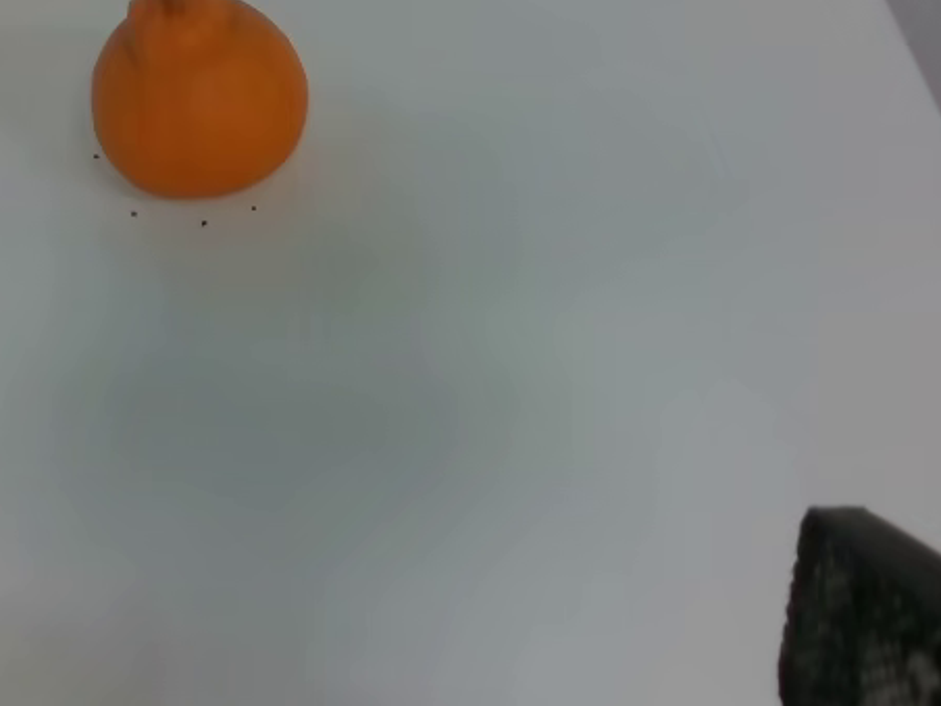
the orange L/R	Left
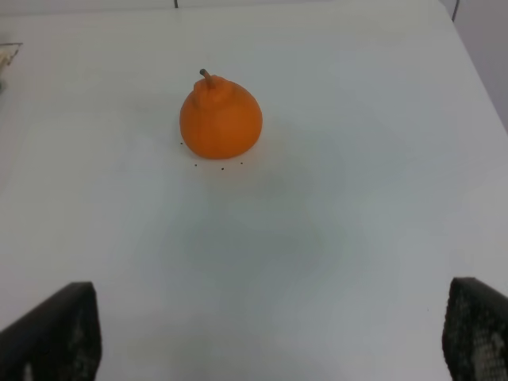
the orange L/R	Left
